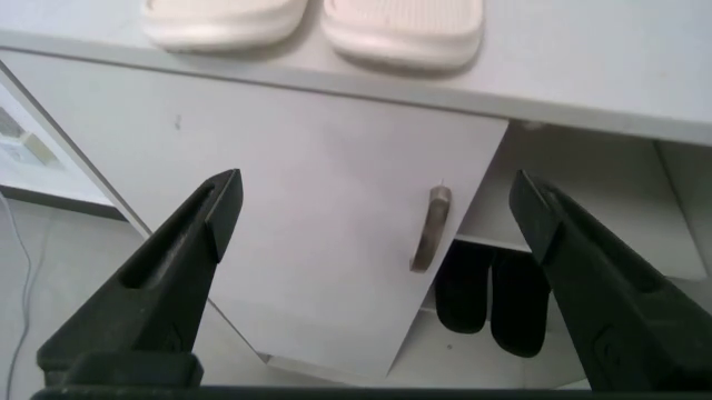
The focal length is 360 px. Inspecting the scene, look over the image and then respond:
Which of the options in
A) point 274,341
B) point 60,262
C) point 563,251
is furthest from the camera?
point 60,262

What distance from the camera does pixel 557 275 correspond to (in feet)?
0.34

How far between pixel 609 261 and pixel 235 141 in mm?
212

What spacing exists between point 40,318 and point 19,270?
159mm

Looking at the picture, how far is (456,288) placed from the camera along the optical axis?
0.54 metres

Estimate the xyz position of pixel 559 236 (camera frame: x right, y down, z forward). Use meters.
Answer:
(0.058, 0.011, 0.102)

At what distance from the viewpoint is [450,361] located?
2.170ft

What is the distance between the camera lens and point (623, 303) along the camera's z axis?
77mm

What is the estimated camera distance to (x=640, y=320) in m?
0.07

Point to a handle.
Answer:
(428, 227)

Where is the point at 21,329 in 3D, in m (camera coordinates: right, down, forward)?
(-0.780, 0.307, 0.845)

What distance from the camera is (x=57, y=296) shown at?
879 millimetres

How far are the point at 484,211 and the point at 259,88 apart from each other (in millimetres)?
270

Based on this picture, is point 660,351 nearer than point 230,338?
Yes

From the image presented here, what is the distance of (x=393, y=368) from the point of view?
66.7 centimetres

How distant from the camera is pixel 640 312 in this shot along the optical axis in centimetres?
7.3

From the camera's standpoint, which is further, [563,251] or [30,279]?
[30,279]

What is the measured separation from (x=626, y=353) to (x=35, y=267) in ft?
3.99
